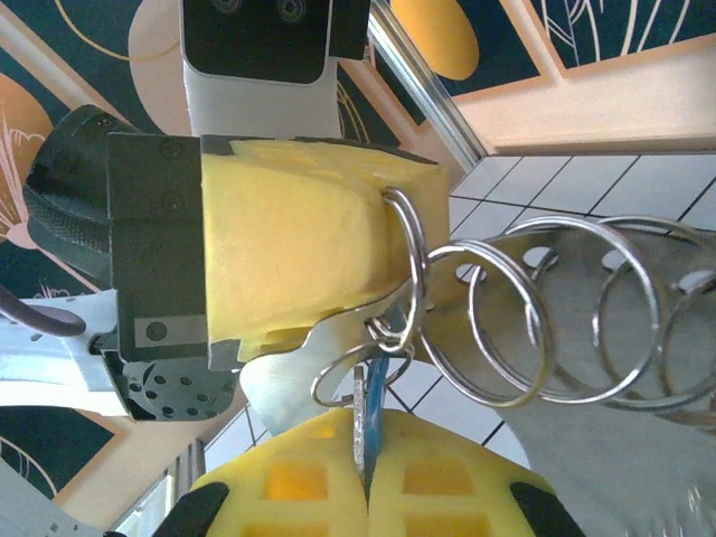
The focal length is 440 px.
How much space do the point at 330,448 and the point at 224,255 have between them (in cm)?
3.7

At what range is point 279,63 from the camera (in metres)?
0.133

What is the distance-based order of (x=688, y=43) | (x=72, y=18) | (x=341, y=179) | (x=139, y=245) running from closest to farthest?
1. (x=341, y=179)
2. (x=139, y=245)
3. (x=688, y=43)
4. (x=72, y=18)

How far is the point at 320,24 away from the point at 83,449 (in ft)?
2.693

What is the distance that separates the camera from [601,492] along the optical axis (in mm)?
296

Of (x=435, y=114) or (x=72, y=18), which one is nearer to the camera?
(x=72, y=18)

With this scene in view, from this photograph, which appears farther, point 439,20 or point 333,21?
point 439,20

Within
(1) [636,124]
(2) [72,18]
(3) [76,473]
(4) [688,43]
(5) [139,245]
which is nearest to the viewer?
(5) [139,245]

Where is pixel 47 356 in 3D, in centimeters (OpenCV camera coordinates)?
(-16.7, 4.5, 23.5)

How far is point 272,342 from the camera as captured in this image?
83mm

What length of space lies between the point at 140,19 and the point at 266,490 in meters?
0.738

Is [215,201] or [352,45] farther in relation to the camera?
[352,45]

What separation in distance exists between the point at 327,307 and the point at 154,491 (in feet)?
2.760

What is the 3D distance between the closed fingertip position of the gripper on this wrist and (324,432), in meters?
0.017

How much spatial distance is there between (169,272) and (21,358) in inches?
6.82

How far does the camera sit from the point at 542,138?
666 mm

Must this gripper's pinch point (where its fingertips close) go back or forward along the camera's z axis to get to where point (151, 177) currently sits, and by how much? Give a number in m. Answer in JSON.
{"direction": "forward", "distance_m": 0.028}

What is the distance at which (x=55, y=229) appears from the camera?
7.35 inches

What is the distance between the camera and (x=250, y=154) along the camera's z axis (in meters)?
0.085

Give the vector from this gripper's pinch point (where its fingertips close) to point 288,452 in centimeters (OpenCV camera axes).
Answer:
(-1.4, -0.5, -2.0)

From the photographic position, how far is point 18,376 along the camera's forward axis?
23.7 centimetres

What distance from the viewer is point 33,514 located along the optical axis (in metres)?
0.373

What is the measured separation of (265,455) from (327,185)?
0.146 feet

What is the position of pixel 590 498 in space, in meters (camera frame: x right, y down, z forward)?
(0.158, 0.153, 0.298)

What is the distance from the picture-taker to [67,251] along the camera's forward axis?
0.199 meters

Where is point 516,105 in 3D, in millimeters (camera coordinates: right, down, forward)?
(237, -250, 656)

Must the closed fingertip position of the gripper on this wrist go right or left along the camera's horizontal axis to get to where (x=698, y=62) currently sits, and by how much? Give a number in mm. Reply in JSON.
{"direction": "right", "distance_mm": 319}
